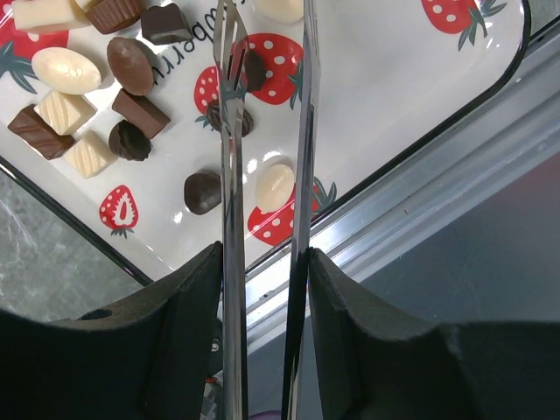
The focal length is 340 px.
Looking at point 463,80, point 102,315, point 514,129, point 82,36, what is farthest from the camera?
point 514,129

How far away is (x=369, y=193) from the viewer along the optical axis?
0.959ft

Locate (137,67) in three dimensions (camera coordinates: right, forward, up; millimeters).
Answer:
(-91, 220, 93)

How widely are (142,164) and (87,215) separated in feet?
0.204

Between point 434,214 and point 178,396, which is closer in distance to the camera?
point 178,396

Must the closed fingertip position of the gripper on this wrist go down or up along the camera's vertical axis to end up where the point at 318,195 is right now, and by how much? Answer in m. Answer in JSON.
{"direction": "up", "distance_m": 0.031}

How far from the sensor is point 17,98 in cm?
23.7

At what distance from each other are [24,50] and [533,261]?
0.462 meters

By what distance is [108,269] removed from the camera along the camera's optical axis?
30.6 centimetres

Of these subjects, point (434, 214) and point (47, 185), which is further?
point (434, 214)

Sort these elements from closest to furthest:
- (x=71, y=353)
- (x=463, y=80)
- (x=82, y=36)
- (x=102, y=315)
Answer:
1. (x=71, y=353)
2. (x=102, y=315)
3. (x=82, y=36)
4. (x=463, y=80)

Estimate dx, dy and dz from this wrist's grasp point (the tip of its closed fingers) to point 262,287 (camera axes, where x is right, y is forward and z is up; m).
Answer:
(-0.010, 0.175, -0.053)

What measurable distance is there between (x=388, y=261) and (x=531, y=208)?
13.8 centimetres

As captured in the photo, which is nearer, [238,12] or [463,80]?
[238,12]

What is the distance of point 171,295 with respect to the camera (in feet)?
0.290

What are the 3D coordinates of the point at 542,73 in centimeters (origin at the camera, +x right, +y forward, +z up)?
(20.4, 26.2, 10.7)

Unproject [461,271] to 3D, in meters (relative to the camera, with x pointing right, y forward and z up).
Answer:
(0.179, 0.333, -0.058)

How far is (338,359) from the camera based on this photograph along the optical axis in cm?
7.3

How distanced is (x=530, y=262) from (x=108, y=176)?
0.396 m

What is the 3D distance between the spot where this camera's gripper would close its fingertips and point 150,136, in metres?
0.141

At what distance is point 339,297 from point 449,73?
0.234 metres

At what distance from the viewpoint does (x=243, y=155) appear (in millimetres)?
267

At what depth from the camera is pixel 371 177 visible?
0.892 ft

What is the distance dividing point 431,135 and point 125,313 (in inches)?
9.92

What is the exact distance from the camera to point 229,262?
0.143m

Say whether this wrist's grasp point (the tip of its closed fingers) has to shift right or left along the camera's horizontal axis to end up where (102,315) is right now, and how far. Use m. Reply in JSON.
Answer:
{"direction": "left", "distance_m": 0.032}

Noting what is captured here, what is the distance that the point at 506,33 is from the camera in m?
0.237
